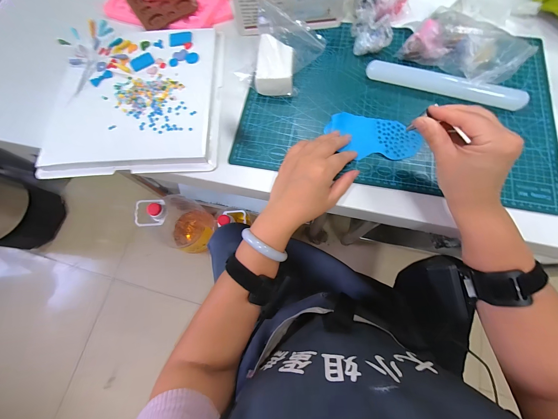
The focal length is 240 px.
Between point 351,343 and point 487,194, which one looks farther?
point 351,343

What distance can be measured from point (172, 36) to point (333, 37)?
273 mm

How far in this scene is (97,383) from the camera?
3.550ft

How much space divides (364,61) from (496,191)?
28.2 centimetres

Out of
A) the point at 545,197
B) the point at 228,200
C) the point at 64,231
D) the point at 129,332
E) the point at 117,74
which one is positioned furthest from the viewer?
the point at 64,231

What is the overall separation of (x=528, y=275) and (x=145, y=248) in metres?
1.297

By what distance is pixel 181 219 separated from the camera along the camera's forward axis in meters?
1.093

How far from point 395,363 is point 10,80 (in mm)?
793

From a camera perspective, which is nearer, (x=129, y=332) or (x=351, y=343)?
(x=351, y=343)

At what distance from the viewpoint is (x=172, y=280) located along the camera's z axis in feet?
4.230

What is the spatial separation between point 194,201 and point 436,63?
84.4cm

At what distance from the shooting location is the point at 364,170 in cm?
33.1

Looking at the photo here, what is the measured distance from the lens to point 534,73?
367mm

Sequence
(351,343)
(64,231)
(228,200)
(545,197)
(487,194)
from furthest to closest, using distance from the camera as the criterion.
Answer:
(64,231)
(228,200)
(545,197)
(351,343)
(487,194)

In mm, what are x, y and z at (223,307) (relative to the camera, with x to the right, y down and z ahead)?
(-66, 115, 282)

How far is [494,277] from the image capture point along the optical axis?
0.252 metres

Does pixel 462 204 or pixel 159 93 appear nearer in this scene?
pixel 462 204

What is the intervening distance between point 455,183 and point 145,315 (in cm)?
137.3

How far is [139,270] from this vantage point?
1144mm

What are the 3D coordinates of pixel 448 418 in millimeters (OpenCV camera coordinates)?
(129, 158, 181)

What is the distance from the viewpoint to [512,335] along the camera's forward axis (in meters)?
0.248

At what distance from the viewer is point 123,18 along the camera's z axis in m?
0.452

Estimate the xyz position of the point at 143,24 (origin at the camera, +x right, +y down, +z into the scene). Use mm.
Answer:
(-244, -332, 430)
